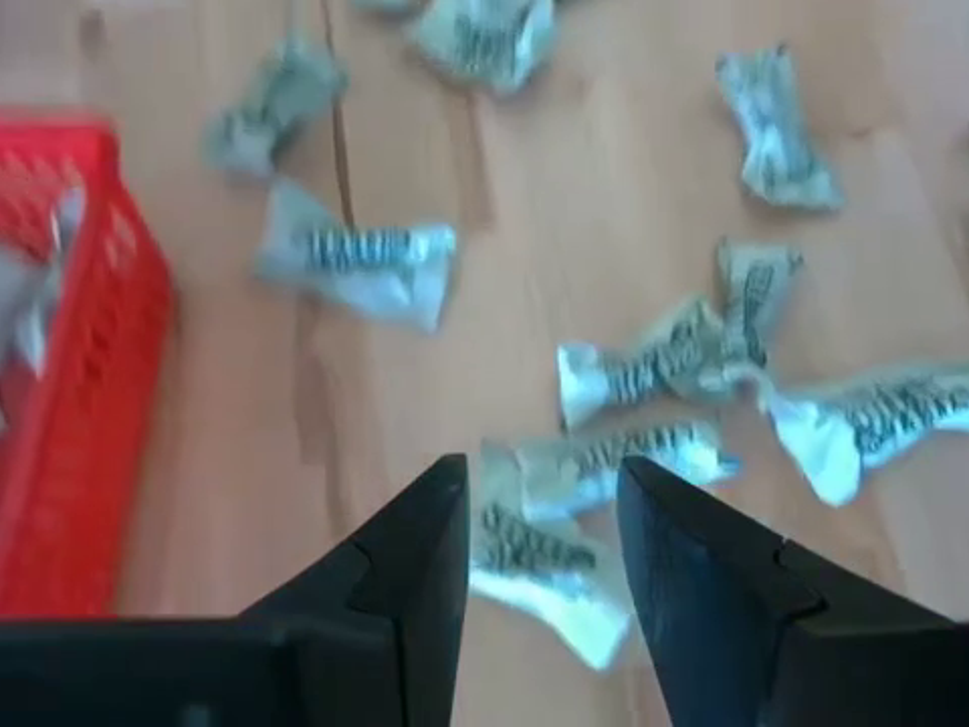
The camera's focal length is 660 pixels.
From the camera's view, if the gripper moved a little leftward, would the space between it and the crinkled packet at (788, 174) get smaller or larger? Larger.
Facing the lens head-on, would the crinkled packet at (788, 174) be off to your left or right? Left.
